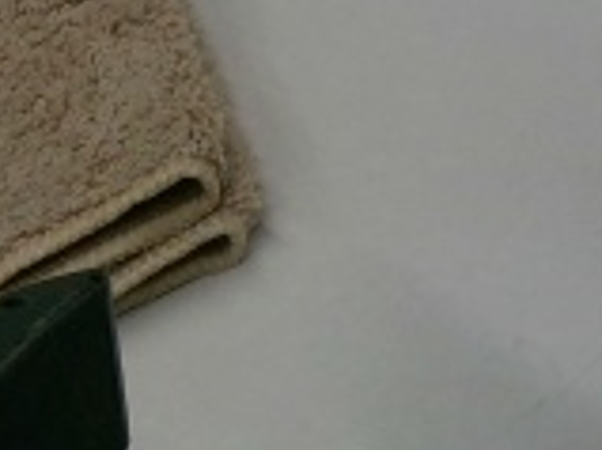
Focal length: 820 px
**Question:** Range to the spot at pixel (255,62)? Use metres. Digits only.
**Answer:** 0.217

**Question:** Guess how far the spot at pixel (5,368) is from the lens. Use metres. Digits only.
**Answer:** 0.075

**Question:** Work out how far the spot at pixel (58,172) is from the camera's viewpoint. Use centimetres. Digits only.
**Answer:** 18.9

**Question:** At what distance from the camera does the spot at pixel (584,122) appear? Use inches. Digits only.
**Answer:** 6.6

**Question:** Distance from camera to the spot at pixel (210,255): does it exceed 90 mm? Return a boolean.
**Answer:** True

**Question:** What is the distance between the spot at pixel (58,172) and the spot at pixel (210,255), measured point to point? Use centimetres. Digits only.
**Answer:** 3.9

